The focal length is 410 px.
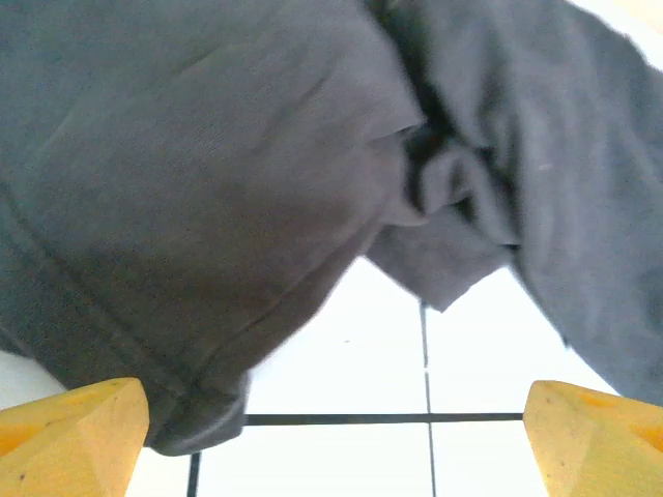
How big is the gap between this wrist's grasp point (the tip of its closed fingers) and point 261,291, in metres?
0.055

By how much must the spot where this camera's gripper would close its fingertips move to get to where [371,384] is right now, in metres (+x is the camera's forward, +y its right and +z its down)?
(0.080, 0.016, 0.023)

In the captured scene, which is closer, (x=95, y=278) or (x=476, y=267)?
(x=95, y=278)

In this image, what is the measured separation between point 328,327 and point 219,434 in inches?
2.36

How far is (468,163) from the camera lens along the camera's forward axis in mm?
191

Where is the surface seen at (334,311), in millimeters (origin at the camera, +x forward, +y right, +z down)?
(177, 2, 26)

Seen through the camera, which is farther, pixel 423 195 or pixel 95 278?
pixel 423 195

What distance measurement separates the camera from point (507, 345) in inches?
8.46

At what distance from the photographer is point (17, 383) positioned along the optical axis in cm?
12.3

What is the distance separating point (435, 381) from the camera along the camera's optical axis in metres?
0.189

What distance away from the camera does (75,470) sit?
7.0 centimetres

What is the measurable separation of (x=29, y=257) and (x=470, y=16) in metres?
0.185

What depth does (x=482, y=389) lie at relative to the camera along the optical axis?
0.652 ft

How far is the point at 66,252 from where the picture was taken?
12.6 centimetres

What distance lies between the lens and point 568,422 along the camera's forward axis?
3.12 inches

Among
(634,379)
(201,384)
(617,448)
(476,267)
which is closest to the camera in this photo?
(617,448)

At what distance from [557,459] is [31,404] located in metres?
0.104

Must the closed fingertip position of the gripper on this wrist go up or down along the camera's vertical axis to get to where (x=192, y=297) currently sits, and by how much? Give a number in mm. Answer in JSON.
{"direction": "up", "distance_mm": 19}

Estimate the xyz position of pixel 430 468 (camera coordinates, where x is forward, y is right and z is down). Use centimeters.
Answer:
(17.4, 4.3, 9.3)

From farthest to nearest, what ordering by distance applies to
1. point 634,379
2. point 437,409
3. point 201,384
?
point 634,379, point 437,409, point 201,384

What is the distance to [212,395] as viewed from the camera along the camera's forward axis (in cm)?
12.6

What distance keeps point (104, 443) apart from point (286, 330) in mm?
68

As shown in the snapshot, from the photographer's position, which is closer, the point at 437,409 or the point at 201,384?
the point at 201,384

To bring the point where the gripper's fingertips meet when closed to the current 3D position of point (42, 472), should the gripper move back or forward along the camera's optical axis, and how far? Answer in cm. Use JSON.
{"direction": "back", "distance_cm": 3.1}

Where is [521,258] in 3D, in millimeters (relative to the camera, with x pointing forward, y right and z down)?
(216, 102, 4)

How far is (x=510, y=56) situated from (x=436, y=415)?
15.9 centimetres

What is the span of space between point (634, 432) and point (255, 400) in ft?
0.385
